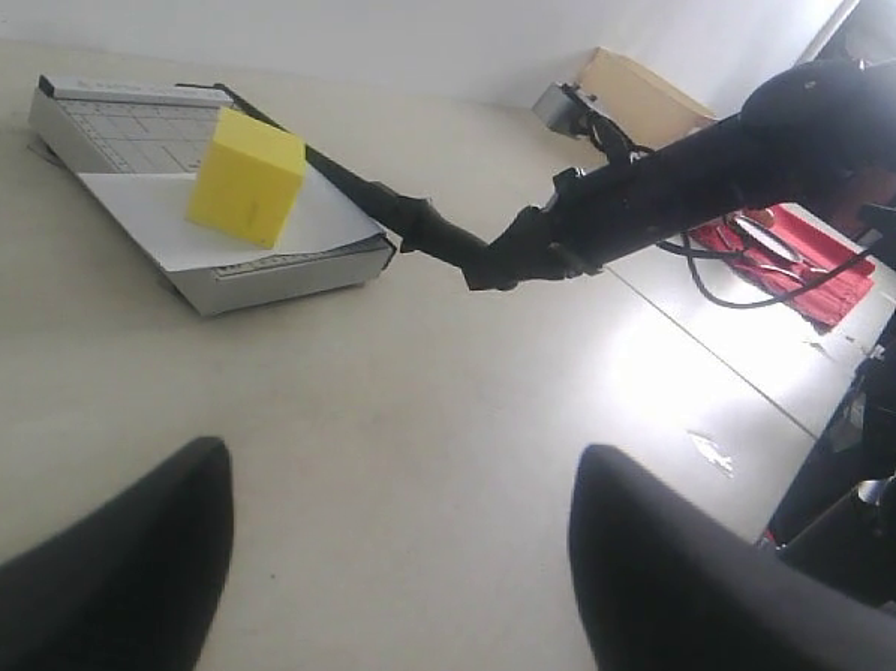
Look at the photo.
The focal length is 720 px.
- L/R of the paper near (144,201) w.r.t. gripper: left
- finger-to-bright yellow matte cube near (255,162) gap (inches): 14.5
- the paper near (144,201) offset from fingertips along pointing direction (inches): 14.4
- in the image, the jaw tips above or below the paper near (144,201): below
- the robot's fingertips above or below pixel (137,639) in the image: above
